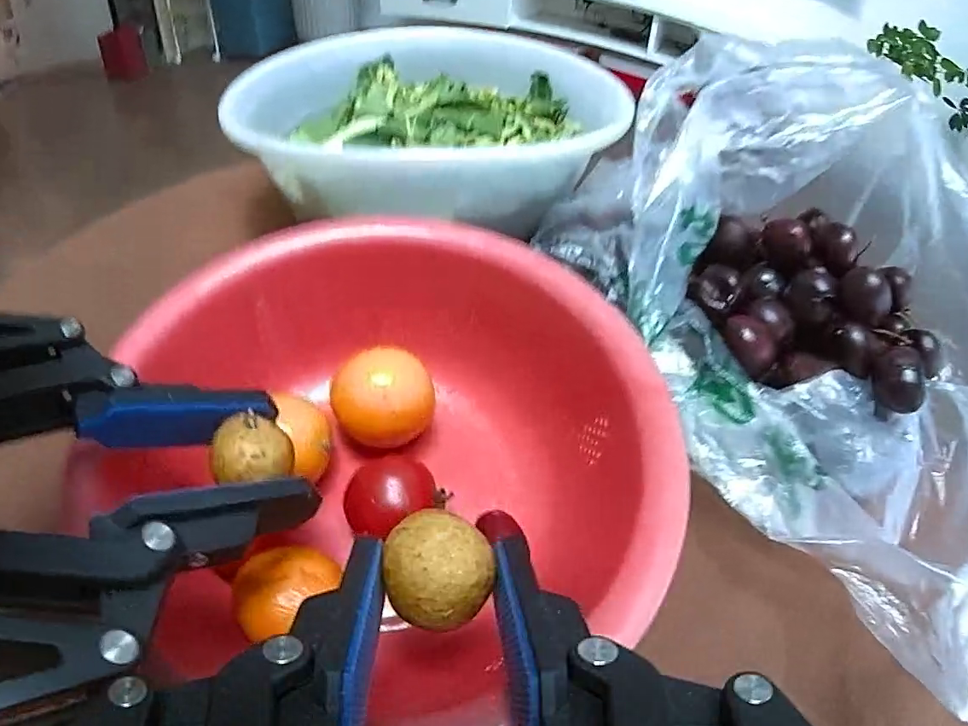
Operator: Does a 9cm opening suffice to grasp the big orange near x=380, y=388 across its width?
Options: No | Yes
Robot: Yes
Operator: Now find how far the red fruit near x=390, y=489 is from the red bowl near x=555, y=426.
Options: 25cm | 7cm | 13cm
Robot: 7cm
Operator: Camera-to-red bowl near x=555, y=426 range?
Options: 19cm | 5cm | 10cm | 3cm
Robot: 19cm
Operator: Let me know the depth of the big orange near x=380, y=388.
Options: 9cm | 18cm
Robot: 18cm
